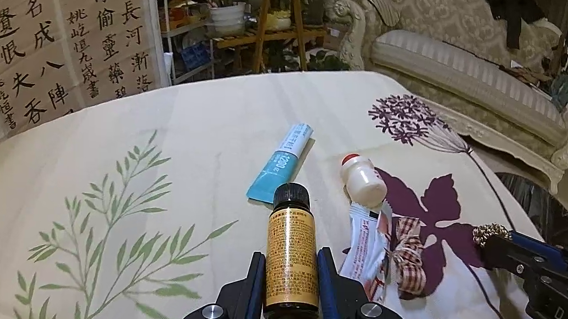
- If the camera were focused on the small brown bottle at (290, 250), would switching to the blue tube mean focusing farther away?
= yes
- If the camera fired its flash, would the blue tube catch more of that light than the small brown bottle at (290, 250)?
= no
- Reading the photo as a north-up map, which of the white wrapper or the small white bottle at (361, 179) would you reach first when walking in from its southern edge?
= the white wrapper
